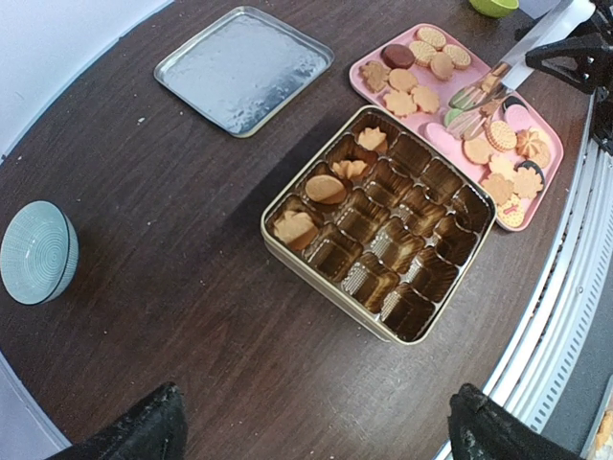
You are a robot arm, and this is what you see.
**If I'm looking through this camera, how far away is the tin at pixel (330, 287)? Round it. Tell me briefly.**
About 27 centimetres.

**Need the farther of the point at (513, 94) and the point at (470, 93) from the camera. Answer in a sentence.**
I think the point at (513, 94).

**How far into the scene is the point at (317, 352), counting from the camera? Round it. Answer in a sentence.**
I'd estimate 31 centimetres.

